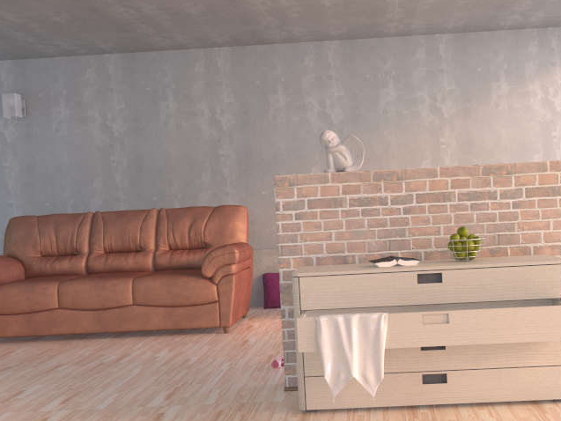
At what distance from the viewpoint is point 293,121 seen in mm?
7475

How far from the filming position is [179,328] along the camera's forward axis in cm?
583

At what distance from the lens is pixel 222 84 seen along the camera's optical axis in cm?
755

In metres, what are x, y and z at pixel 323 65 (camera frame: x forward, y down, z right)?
(7.44, -1.37, 0.41)

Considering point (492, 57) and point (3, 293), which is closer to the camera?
point (3, 293)

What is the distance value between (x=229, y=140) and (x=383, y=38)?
69.0 inches

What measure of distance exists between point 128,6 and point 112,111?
1.83m

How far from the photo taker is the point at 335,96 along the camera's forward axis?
7431mm

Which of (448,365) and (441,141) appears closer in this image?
(448,365)

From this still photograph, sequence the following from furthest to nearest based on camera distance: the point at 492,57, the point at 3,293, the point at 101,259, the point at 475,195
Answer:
the point at 492,57, the point at 101,259, the point at 3,293, the point at 475,195

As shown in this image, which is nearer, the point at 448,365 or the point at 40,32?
the point at 448,365

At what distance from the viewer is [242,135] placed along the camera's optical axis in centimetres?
753

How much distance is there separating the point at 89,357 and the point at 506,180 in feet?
9.74

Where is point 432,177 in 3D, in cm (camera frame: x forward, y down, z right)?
(373, -16, 74)

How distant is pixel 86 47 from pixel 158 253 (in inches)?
85.0

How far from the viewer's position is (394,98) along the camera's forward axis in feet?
24.2

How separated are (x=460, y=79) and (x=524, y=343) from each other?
448 centimetres

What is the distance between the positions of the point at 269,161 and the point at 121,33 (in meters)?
1.76

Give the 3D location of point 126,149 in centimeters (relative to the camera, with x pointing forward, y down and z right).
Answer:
(766, -58, -147)

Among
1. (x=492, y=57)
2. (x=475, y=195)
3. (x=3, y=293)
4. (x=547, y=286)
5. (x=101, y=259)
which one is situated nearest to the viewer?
(x=547, y=286)

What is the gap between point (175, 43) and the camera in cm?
732

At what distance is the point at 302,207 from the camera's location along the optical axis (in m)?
3.81

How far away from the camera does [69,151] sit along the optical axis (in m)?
7.73
